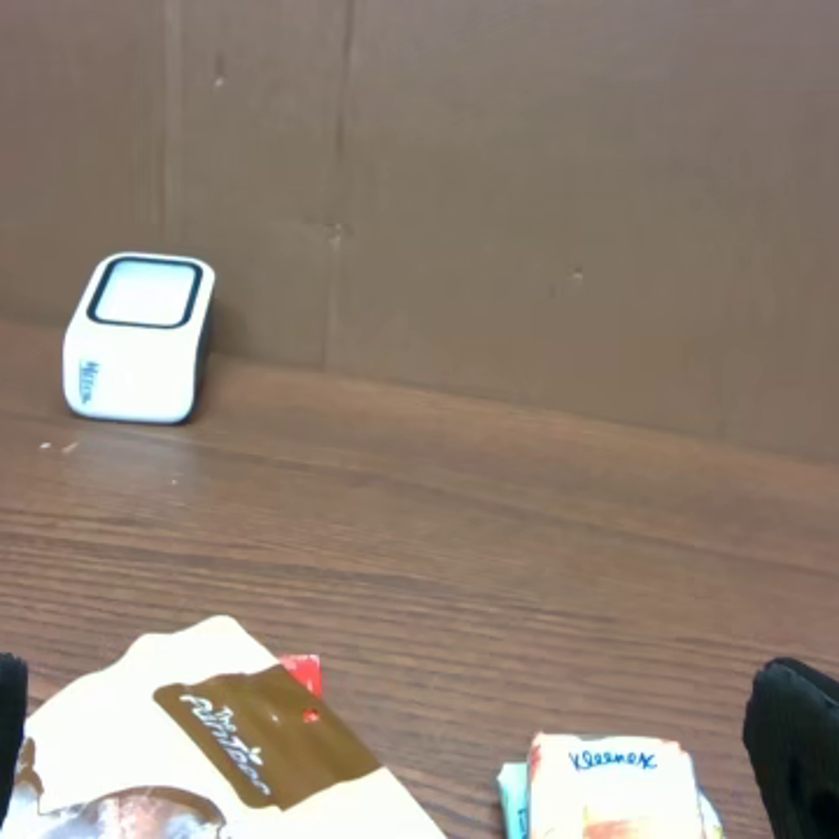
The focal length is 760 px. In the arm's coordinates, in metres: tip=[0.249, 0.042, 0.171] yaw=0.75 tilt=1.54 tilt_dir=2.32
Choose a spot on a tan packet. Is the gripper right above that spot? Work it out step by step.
Tan packet: pixel (187, 746)
Going straight down, the gripper lands: below the image
Error right in the image ≈ -0.055 m
Error up in the image ≈ 0.116 m
Image right, in the arm's axes = (cos(yaw), sin(yaw)) = (cos(0.75), sin(0.75)) = (0.732, 0.682)
Image up, in the arm's axes = (-sin(yaw), cos(yaw)) = (-0.682, 0.732)
Move = error right × image right + error up × image up = -0.055 × (0.732, 0.682) + 0.116 × (-0.682, 0.732) = (-0.119, 0.047) m
Goal = tip + move = (0.249, 0.042) + (-0.119, 0.047) = (0.130, 0.089) m
Distance to move = √((-0.119)² + 0.047²) = 0.128 m
Lined up (within 0.02 m)? 0.128 ≥ 0.02, so no
